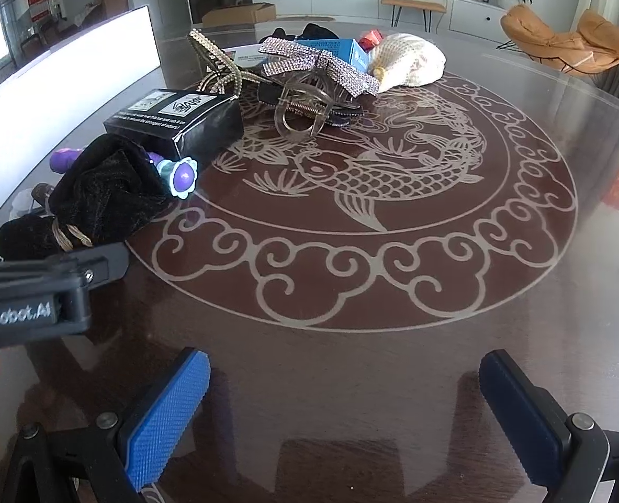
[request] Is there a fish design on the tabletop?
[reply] Yes, there is.
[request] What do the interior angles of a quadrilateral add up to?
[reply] They add up to 360 degrees.
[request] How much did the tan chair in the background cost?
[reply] The photo can't tell us what the chair cost.
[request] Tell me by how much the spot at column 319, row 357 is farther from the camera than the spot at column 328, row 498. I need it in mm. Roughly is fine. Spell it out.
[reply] thirty-three millimetres
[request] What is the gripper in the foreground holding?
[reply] It isn't holding anything, as its jaws are open and empty.
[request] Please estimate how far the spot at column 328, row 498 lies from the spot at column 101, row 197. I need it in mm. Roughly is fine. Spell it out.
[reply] one hundred sixty-five millimetres
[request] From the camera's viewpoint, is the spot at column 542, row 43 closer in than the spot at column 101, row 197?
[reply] no
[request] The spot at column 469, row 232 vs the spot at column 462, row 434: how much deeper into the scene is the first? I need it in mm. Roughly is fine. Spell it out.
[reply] fifty-eight millimetres
